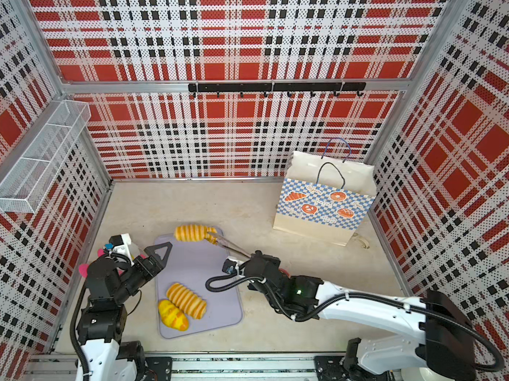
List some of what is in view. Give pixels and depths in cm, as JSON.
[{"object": "white wire mesh basket", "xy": [23, 190], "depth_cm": 69.2}, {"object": "blue checkered paper bag", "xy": [325, 196], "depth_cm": 86.5}]
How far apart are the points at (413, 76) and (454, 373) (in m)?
0.860
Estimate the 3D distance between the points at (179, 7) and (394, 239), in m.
1.089
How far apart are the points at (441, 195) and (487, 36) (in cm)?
42.0
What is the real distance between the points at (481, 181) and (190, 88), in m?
0.871
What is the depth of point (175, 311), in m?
0.828
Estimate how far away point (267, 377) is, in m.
0.741
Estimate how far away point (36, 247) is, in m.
0.810
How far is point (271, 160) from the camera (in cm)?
123.1
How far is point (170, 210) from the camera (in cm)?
114.6
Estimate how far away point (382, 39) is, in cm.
81.9
